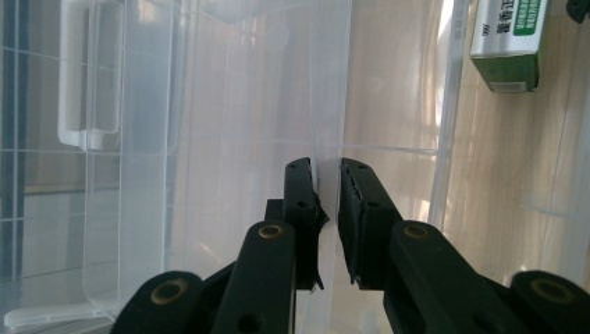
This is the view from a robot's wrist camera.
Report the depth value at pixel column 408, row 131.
Roughly 264 mm
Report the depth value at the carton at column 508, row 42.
Roughly 140 mm
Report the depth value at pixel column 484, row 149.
Roughly 229 mm
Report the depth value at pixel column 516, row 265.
Roughly 219 mm
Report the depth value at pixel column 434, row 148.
Roughly 251 mm
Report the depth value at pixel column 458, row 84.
Roughly 239 mm
